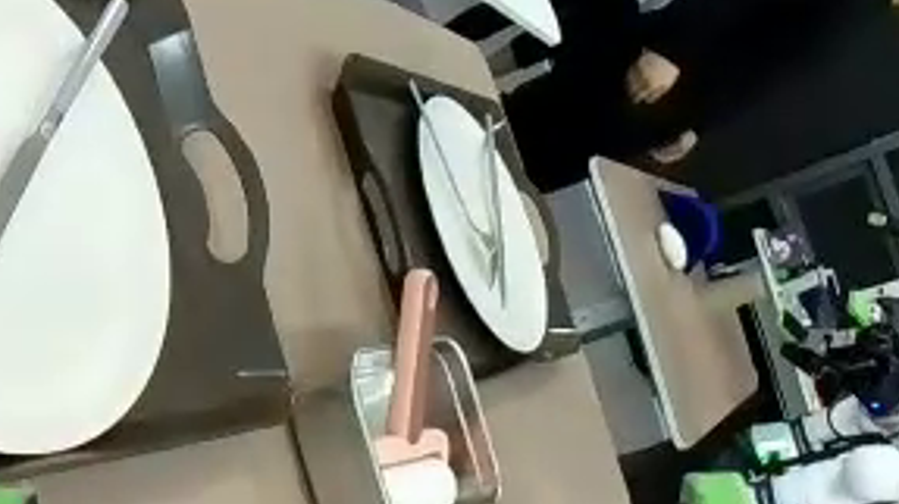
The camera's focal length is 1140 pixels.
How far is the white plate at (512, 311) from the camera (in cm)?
108.5
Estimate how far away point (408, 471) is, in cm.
70.3
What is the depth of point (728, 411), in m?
2.480
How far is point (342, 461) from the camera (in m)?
0.656
